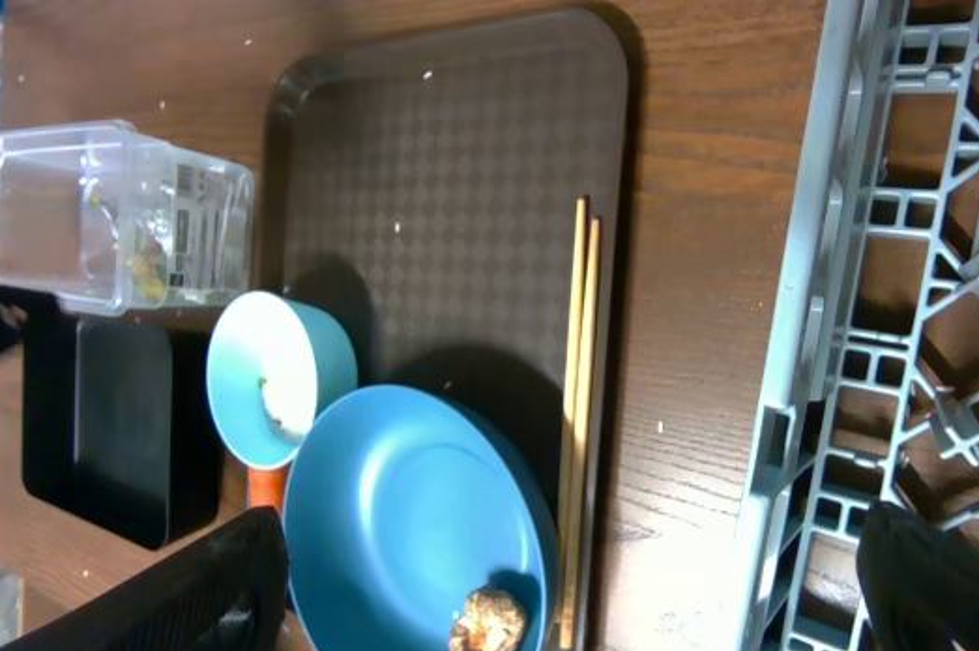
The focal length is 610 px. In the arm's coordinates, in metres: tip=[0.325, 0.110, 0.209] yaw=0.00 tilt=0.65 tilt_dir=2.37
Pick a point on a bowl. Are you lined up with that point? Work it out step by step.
Bowl: pixel (420, 526)
Where the gripper would land if lowered straight down: (753, 444)
Offset right in the picture ≈ -0.236 m
Offset up in the picture ≈ -0.090 m
Picture right, in the arm's axes = (cos(yaw), sin(yaw)) = (cos(0.00), sin(0.00)) = (1.000, 0.000)
Picture up, in the arm's axes = (-sin(yaw), cos(yaw)) = (0.000, 1.000)
Move = offset right × picture right + offset up × picture up = -0.236 × (1.000, 0.000) + (-0.090) × (0.000, 1.000) = (-0.236, -0.090) m
Target = tip + move = (0.325, 0.110) + (-0.236, -0.090) = (0.089, 0.020) m
Distance to move = √((-0.236)² + (-0.090)²) = 0.253 m
Lined up (within 0.02 m)? 0.253 ≥ 0.02, so no
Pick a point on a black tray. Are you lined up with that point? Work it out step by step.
Black tray: pixel (448, 131)
Where the gripper would land if lowered straight down: (753, 444)
Offset right in the picture ≈ -0.213 m
Offset up in the picture ≈ 0.165 m
Picture right, in the arm's axes = (cos(yaw), sin(yaw)) = (cos(0.00), sin(0.00)) = (1.000, 0.000)
Picture up, in the arm's axes = (-sin(yaw), cos(yaw)) = (0.000, 1.000)
Move = offset right × picture right + offset up × picture up = -0.213 × (1.000, 0.000) + 0.165 × (0.000, 1.000) = (-0.213, 0.165) m
Target = tip + move = (0.325, 0.110) + (-0.213, 0.165) = (0.112, 0.275) m
Distance to move = √((-0.213)² + 0.165²) = 0.269 m
Lined up (within 0.02 m)? 0.269 ≥ 0.02, so no
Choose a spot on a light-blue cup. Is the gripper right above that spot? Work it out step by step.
Light-blue cup: pixel (277, 343)
Where the gripper would land if lowered straight down: (753, 444)
Offset right in the picture ≈ -0.365 m
Offset up in the picture ≈ 0.029 m
Picture right, in the arm's axes = (cos(yaw), sin(yaw)) = (cos(0.00), sin(0.00)) = (1.000, 0.000)
Picture up, in the arm's axes = (-sin(yaw), cos(yaw)) = (0.000, 1.000)
Move = offset right × picture right + offset up × picture up = -0.365 × (1.000, 0.000) + 0.029 × (0.000, 1.000) = (-0.365, 0.029) m
Target = tip + move = (0.325, 0.110) + (-0.365, 0.029) = (-0.040, 0.139) m
Distance to move = √((-0.365)² + 0.029²) = 0.366 m
Lined up (within 0.02 m)? 0.366 ≥ 0.02, so no
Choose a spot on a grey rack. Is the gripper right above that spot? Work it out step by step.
Grey rack: pixel (828, 292)
Where the gripper would land if lowered straight down: (753, 444)
Offset right in the picture ≈ 0.018 m
Offset up in the picture ≈ 0.052 m
Picture right, in the arm's axes = (cos(yaw), sin(yaw)) = (cos(0.00), sin(0.00)) = (1.000, 0.000)
Picture up, in the arm's axes = (-sin(yaw), cos(yaw)) = (0.000, 1.000)
Move = offset right × picture right + offset up × picture up = 0.018 × (1.000, 0.000) + 0.052 × (0.000, 1.000) = (0.018, 0.052) m
Target = tip + move = (0.325, 0.110) + (0.018, 0.052) = (0.343, 0.162) m
Distance to move = √(0.018² + 0.052²) = 0.055 m
Lined up (within 0.02 m)? 0.055 ≥ 0.02, so no
